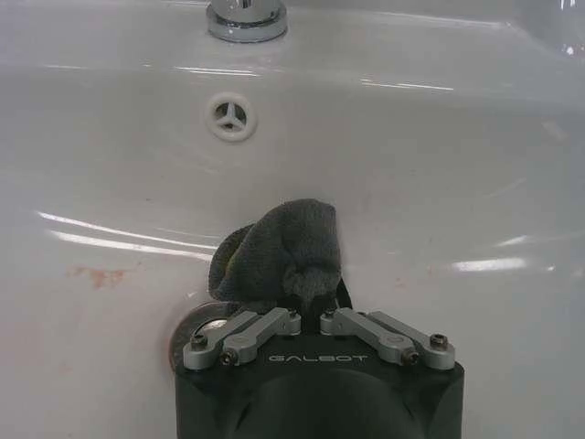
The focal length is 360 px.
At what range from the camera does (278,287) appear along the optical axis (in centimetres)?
20.0

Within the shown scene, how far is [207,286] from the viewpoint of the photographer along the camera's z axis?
23.5cm

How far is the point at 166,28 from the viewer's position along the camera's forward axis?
0.215 metres

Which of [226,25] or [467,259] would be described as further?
[467,259]

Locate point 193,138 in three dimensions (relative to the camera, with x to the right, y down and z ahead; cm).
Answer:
(-5.4, -4.8, 20.7)

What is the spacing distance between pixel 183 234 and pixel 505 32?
0.822 ft

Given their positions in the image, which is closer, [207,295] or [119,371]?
[119,371]

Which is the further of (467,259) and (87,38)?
(467,259)

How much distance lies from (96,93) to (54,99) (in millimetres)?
25

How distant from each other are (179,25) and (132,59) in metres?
0.045

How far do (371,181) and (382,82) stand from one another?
55 millimetres

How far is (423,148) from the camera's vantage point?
0.649ft

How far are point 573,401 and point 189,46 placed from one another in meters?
0.300

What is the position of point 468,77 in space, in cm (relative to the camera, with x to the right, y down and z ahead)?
(10.2, -8.1, 19.9)

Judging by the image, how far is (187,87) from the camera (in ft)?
0.632

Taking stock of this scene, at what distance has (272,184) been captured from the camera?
217 mm

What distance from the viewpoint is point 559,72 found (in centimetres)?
20.5

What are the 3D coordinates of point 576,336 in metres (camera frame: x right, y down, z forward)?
(0.180, 0.071, 0.220)

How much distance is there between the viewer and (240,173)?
216 millimetres

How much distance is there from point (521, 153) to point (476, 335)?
112mm

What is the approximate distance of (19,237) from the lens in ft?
0.751
